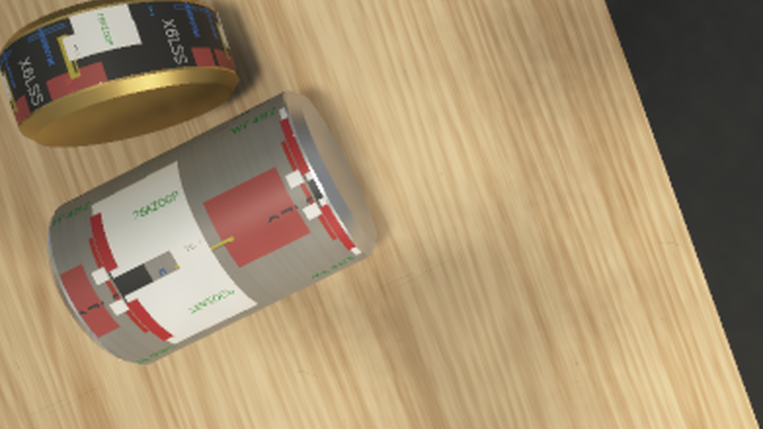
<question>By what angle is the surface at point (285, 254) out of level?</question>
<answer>38 degrees</answer>
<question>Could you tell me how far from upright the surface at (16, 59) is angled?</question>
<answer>59 degrees</answer>
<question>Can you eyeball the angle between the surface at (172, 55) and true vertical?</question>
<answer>44 degrees</answer>
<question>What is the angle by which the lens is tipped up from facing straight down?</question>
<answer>7 degrees</answer>
